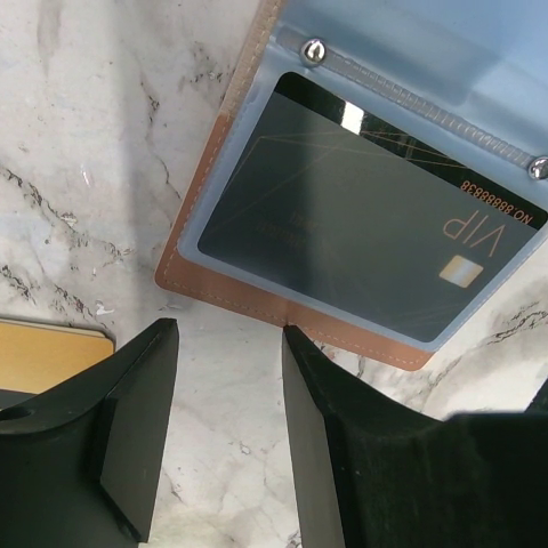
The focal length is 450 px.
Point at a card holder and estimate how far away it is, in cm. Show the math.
Position in the image: (372, 188)
Edges: (222, 106), (546, 232)
Span in the image = sqrt((546 - 222)^2 + (232 - 106)^2) = 348 px
Actual span ≈ 9.7 cm
Depth = focal length * actual span / span in the image = 450 * 9.7 / 348 = 12.5 cm
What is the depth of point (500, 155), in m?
0.117
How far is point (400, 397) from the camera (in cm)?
18.2
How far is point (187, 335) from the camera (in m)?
0.163
